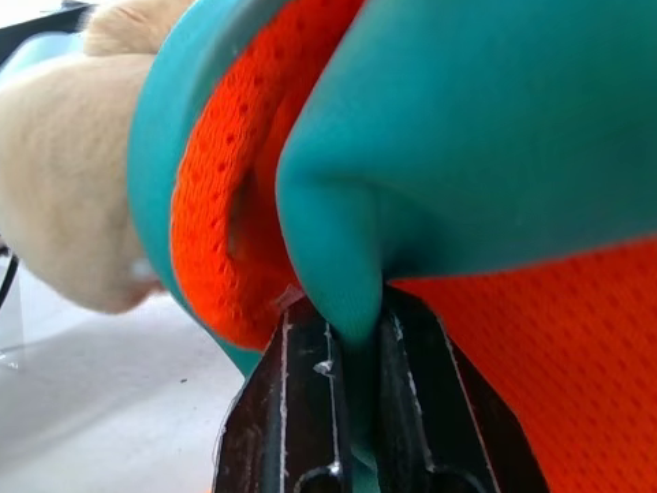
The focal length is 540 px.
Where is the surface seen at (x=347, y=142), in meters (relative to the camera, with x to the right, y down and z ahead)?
(0.002, -0.012, 0.065)

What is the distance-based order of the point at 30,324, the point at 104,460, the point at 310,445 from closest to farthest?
1. the point at 310,445
2. the point at 104,460
3. the point at 30,324

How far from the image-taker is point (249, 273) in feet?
0.28

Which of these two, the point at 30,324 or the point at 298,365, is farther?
the point at 30,324

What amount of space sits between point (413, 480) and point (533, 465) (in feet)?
0.05

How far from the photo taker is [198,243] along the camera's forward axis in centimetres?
7.7

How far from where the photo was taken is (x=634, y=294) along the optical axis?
0.09 meters

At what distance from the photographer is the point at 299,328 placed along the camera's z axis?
0.07 m

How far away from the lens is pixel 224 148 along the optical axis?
0.243 feet

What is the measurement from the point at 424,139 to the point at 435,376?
29 mm

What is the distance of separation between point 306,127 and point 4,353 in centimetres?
38.7

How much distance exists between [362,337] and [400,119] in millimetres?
31

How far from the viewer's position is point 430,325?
75 millimetres

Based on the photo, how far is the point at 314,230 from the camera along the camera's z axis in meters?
0.07

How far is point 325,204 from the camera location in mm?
69

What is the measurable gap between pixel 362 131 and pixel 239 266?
0.103ft

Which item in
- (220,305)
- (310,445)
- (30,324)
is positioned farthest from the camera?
(30,324)

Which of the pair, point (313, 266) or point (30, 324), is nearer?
point (313, 266)

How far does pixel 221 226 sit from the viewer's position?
3.09 inches

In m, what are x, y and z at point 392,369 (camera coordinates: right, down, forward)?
(0.008, 0.016, 0.071)

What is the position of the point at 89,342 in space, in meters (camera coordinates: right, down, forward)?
(-0.168, 0.067, 0.368)
